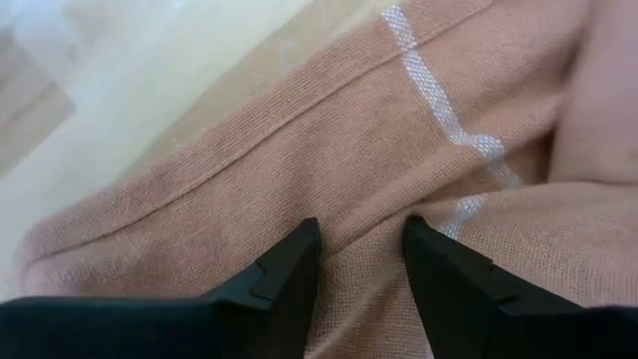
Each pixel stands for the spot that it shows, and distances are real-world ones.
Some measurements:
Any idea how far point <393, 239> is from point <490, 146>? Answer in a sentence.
Going straight from point <393, 239> to point <490, 146> covers 4.4cm.
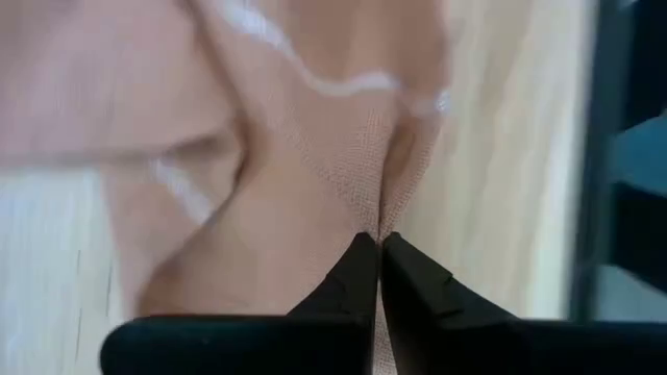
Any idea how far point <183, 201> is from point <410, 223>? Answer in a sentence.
Going straight from point <183, 201> to point <410, 223> covers 10.5cm.
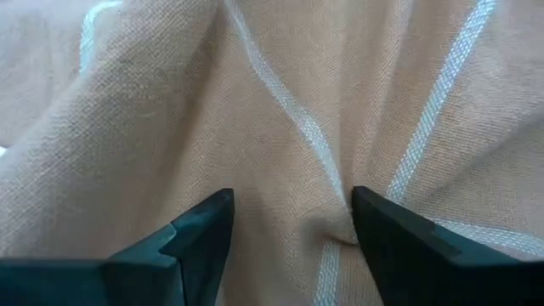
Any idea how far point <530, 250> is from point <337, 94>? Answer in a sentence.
Going straight from point <530, 250> to point <337, 94> covers 9.0cm.
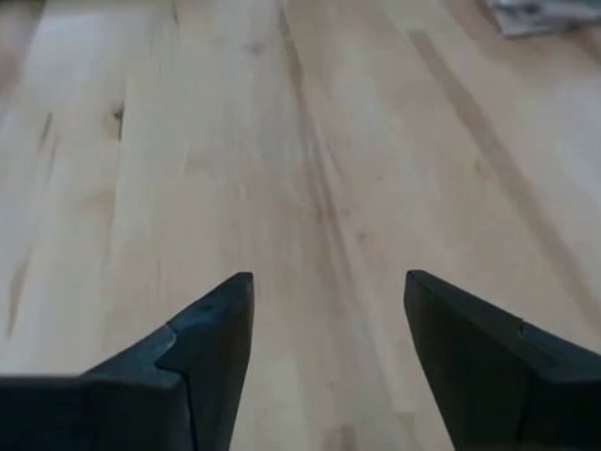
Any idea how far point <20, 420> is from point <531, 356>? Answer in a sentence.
Going straight from point <20, 420> to point <531, 356> covers 6.7cm.
